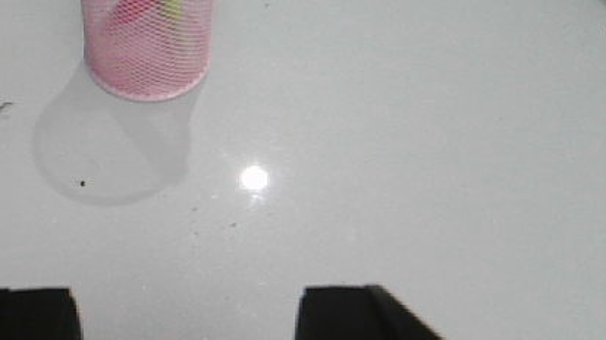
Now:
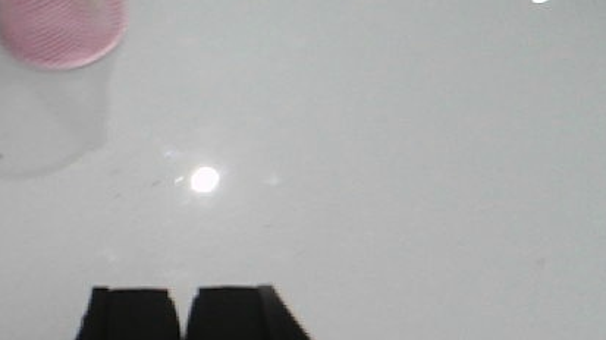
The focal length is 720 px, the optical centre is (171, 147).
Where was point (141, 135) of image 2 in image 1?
[221, 176]
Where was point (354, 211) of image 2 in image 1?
[427, 278]
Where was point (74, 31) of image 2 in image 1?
[165, 68]
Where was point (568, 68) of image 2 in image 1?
out of view
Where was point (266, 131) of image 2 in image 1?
[344, 185]
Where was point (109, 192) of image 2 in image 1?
[185, 231]
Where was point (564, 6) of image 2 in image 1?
out of view
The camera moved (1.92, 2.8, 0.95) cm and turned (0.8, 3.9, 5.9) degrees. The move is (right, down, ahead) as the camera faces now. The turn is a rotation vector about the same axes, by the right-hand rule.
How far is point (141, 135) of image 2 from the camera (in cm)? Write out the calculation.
In image 1: (221, 176)
Lens distortion: small
Without the rotation = (221, 176) rotated by (-0.8, -3.9, -5.9) degrees = (175, 183)
Parallax in y = 183 - 135 = 48 px
Pixels from centre = 183 - 147 = 36 px
Depth = (focal length * move down - pixels from centre * move ahead) / parallax = (720 * 2.8 - 36 * 0.95) / 48 = (2016 - 34.2) / 48 = 1981.8 / 48 = 41.3 cm
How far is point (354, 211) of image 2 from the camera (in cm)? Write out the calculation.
In image 1: (427, 278)
Lens distortion: small
Without the rotation = (427, 278) rotated by (-0.8, -3.9, -5.9) degrees = (386, 261)
Parallax in y = 261 - 211 = 50 px
Pixels from centre = 261 - 147 = 114 px
Depth = (focal length * move down - pixels from centre * move ahead) / parallax = (720 * 2.8 - 114 * 0.95) / 50 = (2016 - 108.3) / 50 = 1907.7 / 50 = 38.2 cm
